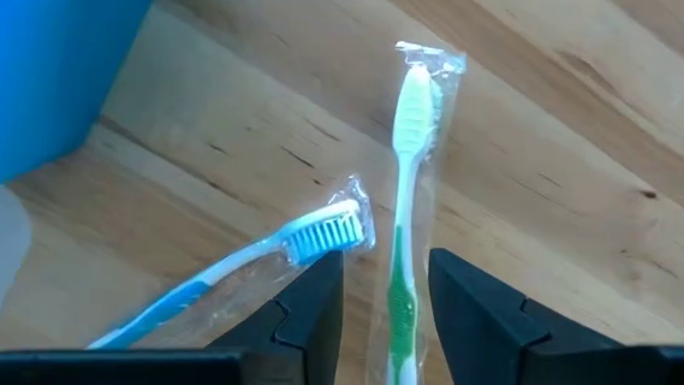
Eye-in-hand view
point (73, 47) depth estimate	0.10 meters
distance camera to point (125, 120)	0.14 meters
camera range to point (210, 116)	0.14 meters
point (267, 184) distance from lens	0.15 meters
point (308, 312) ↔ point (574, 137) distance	0.13 meters
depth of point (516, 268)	0.16 meters
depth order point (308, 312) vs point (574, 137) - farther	point (574, 137)
